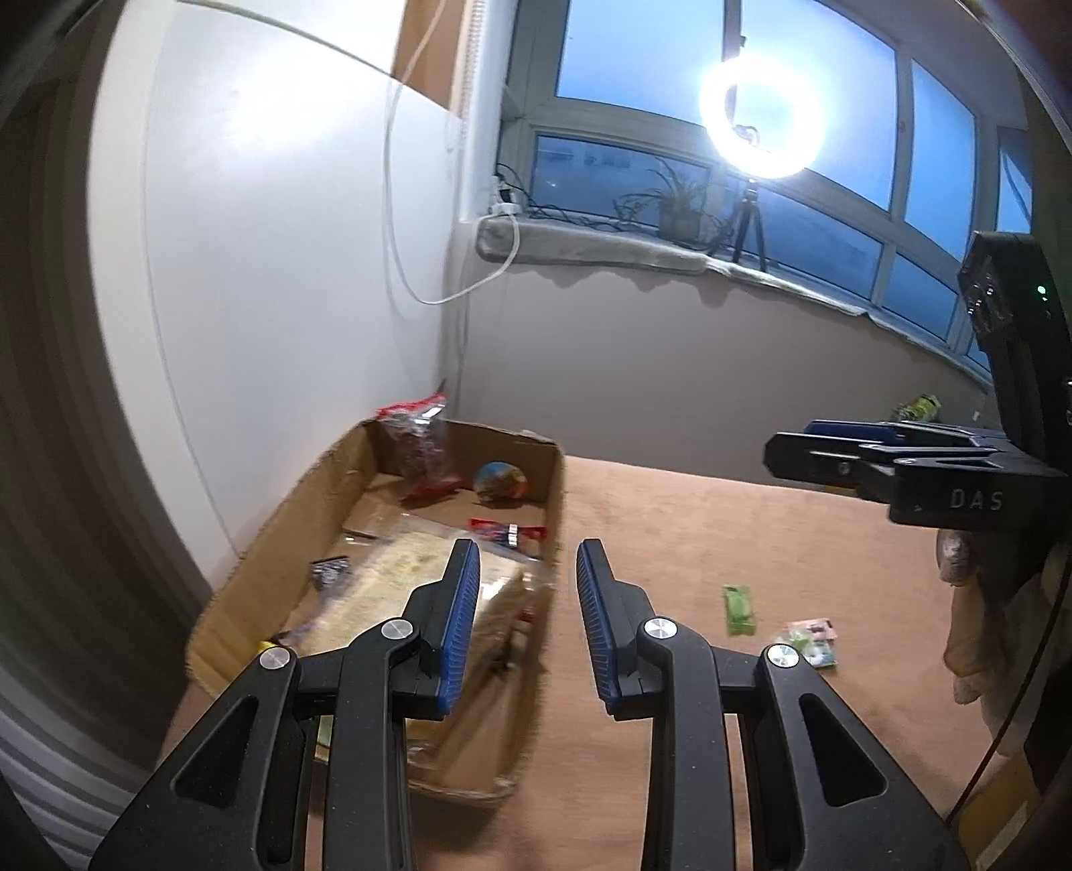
Measuring sideways from the green snack packet at column 738, row 597, which edge of the frame, right or left, could a ruler reach only in the longest distance?
left

Turning the image 90 degrees clockwise, in which half would the cardboard box at column 355, row 485 land, bottom or top?
top

